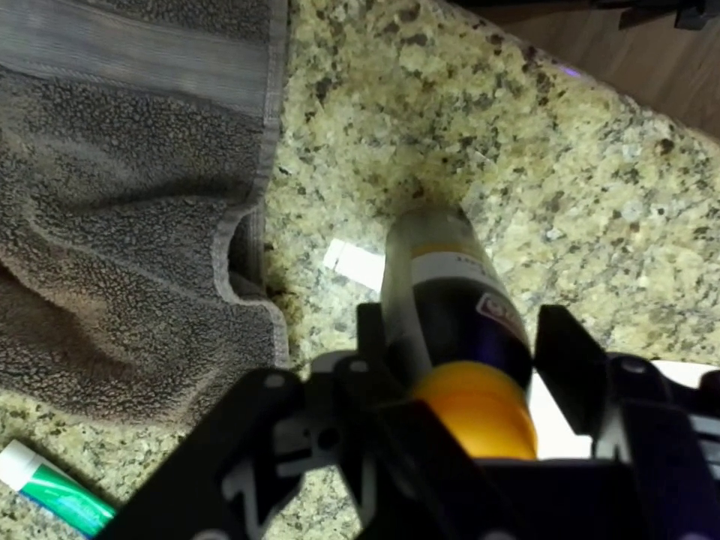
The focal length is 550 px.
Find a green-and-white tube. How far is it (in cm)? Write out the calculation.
Location: (31, 475)
Edges: (41, 505), (62, 472)
Size in pixels = sqrt((62 - 41)**2 + (505 - 472)**2) = 39 px
True size ~ 2.7 cm
Distance = focal length * true size / size in pixels = 550 * 2.7 / 39 = 38.1 cm
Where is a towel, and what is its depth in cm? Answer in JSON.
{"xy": [84, 113], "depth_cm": 26.7}
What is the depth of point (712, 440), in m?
0.12
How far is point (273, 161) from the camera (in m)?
0.29
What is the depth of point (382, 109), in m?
0.29
